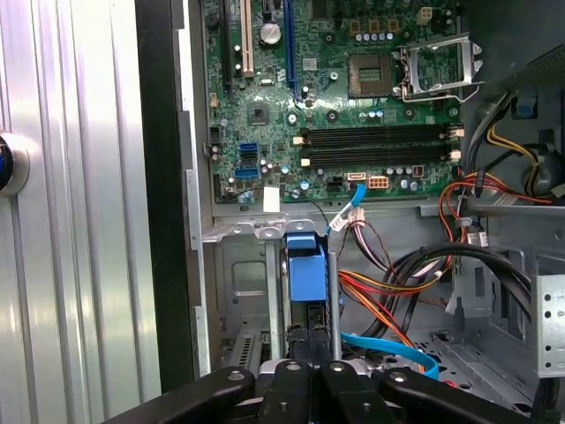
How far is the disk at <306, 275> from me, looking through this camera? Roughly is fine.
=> about 20 cm
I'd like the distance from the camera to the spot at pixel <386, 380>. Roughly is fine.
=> about 11 cm
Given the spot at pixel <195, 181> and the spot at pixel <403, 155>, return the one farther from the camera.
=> the spot at pixel <403, 155>
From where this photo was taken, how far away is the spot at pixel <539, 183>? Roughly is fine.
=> about 35 cm
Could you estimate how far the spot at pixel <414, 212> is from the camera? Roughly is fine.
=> about 35 cm
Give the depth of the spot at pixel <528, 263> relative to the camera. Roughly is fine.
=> about 25 cm
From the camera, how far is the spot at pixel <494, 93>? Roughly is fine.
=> about 33 cm
